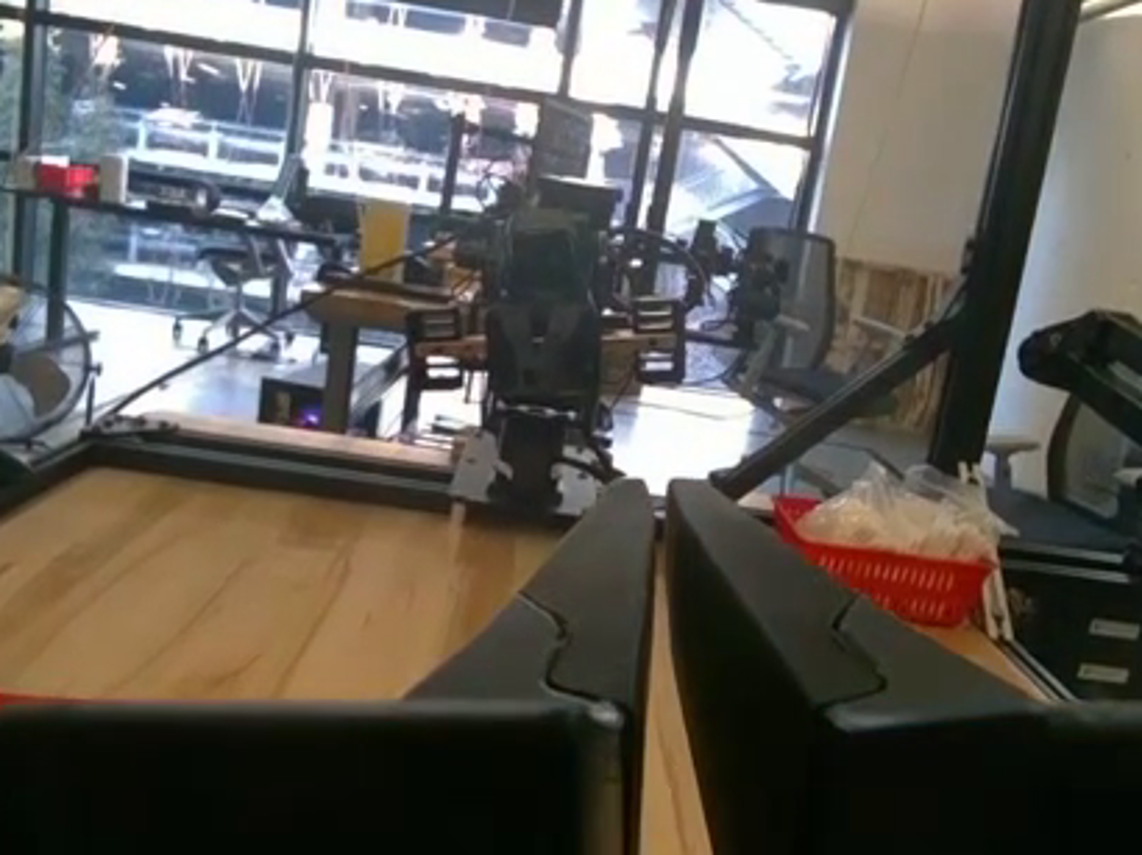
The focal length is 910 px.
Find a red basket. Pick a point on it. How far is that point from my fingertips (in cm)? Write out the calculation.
Where the fingertips would meet: pixel (671, 520), depth: about 11.0 cm
Red basket: pixel (926, 589), depth: about 67.8 cm
Ahead = object depth - fingertip depth = 67.8 - 11.0 = 56.8 cm
Right of the fingertips: about 24.5 cm
Down from the fingertips: about 15.2 cm
Distance = sqrt(ahead^2 + right^2 + down^2) = sqrt(56.8^2 + 24.5^2 + 15.2^2) = 63.7 cm
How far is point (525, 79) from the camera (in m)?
4.375
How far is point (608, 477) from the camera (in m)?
0.808
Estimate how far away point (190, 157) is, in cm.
437.4
